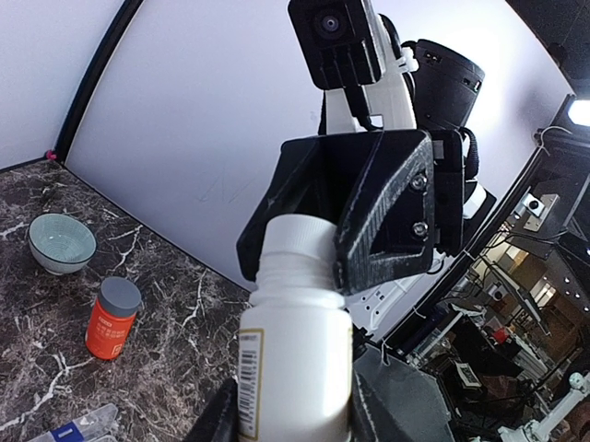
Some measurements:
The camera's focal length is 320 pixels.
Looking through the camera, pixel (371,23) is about 0.115 metres away.
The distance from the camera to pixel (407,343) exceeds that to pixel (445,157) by 0.675 metres.
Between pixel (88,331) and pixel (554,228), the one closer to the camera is pixel (88,331).
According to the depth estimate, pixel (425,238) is 0.131 metres from the camera.
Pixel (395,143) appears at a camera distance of 0.122 metres.
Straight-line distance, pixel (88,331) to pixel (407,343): 0.792 metres.
